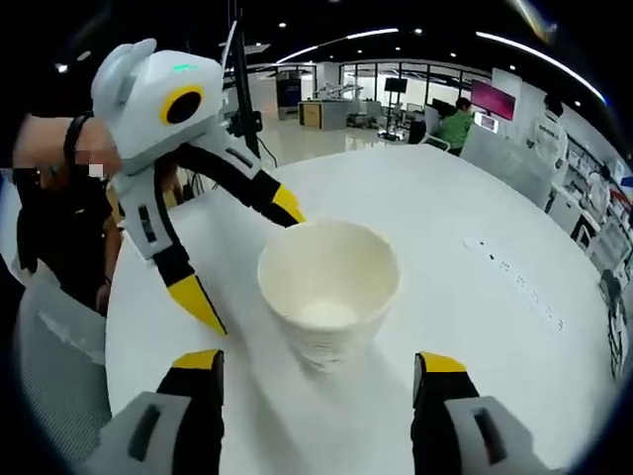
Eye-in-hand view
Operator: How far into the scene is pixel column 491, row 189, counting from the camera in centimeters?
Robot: Approx. 47.6 cm.
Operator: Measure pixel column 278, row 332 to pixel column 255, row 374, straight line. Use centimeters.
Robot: Approx. 5.1 cm.
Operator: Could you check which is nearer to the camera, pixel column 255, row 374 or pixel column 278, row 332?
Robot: Pixel column 255, row 374.
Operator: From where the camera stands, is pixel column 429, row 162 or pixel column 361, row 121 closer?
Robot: Pixel column 429, row 162.
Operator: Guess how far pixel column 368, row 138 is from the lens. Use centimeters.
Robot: Approx. 328.2 cm.
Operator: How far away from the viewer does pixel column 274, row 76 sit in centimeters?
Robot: Approx. 377.1 cm.
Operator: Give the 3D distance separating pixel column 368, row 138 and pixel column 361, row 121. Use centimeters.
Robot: Approx. 88.3 cm.
